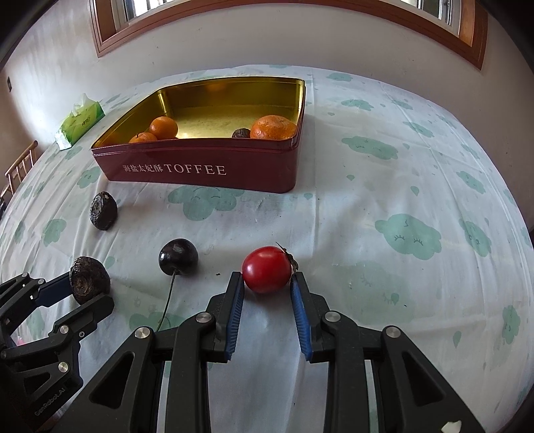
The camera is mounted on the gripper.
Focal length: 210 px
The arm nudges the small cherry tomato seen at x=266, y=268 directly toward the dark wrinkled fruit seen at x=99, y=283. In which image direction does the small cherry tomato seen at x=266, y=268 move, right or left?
left
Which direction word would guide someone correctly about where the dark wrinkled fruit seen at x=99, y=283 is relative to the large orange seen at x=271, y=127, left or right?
left
